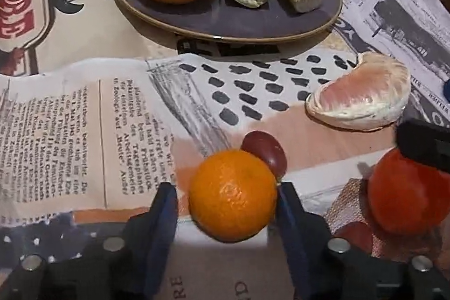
If the camera swivels sideways, in which direction, right or left, does the peeled pomelo wedge get centred before it is lost?
(A) right
(B) left
(A) right

From the camera's view, which side of the peeled pomelo wedge should I push, right or left, to slide it toward the orange fruit located at (233,188)?
(A) right
(B) left
(A) right

